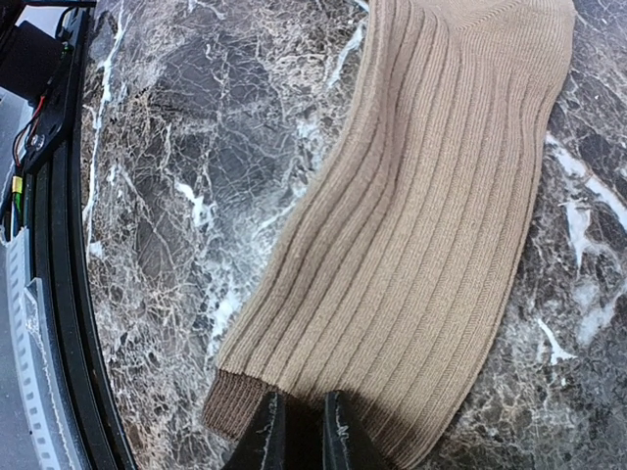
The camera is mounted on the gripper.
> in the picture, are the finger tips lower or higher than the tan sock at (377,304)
The finger tips are lower in the picture.
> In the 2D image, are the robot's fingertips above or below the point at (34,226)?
The robot's fingertips appear below the point at (34,226) in the 2D image.
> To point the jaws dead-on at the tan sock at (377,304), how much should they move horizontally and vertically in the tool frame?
The gripper should go 0.021 meters to the right and 0.027 meters up.
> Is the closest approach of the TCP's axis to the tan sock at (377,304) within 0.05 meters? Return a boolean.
true
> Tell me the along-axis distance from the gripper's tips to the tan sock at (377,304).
Close to 0.017 meters.
